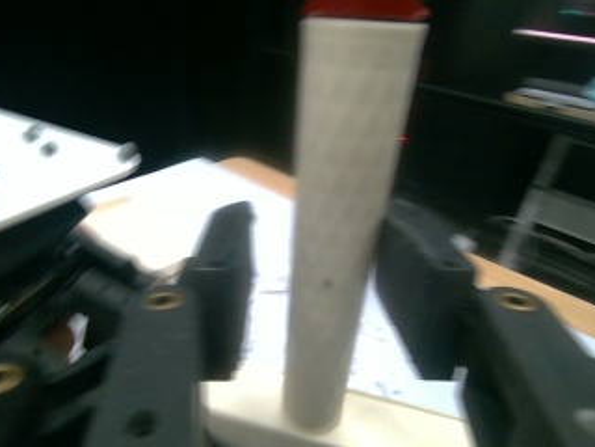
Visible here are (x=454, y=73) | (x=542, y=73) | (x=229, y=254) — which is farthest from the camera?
(x=454, y=73)

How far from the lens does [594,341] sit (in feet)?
1.360

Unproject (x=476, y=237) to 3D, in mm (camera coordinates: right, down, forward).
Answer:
(794, 62, 1819)

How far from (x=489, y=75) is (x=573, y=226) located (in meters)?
0.648

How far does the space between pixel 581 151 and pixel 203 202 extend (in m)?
1.432

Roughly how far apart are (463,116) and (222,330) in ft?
6.183

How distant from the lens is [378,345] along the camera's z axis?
1.240 ft

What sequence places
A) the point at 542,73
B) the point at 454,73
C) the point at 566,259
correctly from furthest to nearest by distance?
1. the point at 566,259
2. the point at 454,73
3. the point at 542,73

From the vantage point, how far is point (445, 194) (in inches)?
75.60

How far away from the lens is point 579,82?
4.240 ft

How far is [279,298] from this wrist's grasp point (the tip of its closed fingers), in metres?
0.315

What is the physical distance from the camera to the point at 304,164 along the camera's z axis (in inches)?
3.36

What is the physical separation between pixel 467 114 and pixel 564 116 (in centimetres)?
73.8

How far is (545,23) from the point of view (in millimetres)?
1286

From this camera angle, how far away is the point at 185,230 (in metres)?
0.510

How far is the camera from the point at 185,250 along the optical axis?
1.544ft

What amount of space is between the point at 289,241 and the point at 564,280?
166.8cm

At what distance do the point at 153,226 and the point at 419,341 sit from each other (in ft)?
1.560

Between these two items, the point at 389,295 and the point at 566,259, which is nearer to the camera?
the point at 389,295

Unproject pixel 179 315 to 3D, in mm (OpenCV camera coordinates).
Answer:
(-20, 15, 66)

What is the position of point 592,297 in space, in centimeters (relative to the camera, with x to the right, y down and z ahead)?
(117.4, 29.3, 164.5)

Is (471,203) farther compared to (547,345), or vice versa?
(471,203)

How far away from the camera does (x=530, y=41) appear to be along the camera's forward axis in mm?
1324

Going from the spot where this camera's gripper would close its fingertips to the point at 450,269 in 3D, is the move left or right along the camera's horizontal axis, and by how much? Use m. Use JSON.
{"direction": "right", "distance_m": 0.024}

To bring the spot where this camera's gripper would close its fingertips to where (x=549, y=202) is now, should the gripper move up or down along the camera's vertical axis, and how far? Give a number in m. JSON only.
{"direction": "up", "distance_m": 0.089}

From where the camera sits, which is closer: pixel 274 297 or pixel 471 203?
pixel 274 297

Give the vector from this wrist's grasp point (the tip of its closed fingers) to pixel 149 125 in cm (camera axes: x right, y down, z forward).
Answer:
(-44.1, -29.7, 106.2)
